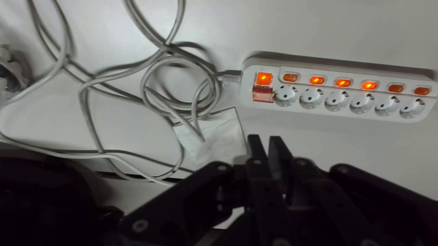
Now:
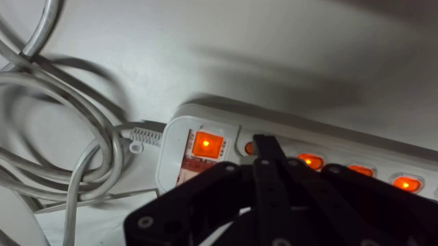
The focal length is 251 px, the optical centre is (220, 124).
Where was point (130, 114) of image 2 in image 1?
[218, 67]
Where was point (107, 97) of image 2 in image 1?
[204, 60]
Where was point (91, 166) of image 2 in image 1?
[199, 98]
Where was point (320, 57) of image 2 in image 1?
[321, 22]
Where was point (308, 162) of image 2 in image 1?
[315, 80]
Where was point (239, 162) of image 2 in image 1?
[280, 85]
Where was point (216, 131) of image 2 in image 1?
[268, 70]
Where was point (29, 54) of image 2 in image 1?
[168, 44]
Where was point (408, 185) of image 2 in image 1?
[371, 86]
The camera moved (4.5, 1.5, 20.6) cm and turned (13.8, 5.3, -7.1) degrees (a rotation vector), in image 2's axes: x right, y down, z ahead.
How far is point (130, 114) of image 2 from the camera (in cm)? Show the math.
In image 1: (218, 67)
Lens distortion: small
Corrected for the turn = (218, 67) rotated by (-13.8, -5.3, 7.1) degrees = (198, 127)
Disparity in x = 198 - 130 = 68 px
Pixels from centre = 198 - 220 = -22 px
Depth = (focal length × move right - pixels from centre × move ahead) / disparity = (251 × 4.5 - (-22) × 20.6) / 68 = (1129.5 - (-453.2)) / 68 = 1582.7 / 68 = 23.3 cm
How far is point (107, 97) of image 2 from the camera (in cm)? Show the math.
In image 1: (204, 60)
Lens distortion: small
Corrected for the turn = (204, 60) rotated by (-13.8, -5.3, 7.1) degrees = (186, 119)
Disparity in x = 186 - 107 = 79 px
Pixels from centre = 186 - 220 = -34 px
Depth = (focal length × move right - pixels from centre × move ahead) / disparity = (251 × 4.5 - (-34) × 20.6) / 79 = (1129.5 - (-700.4)) / 79 = 1829.9 / 79 = 23.2 cm
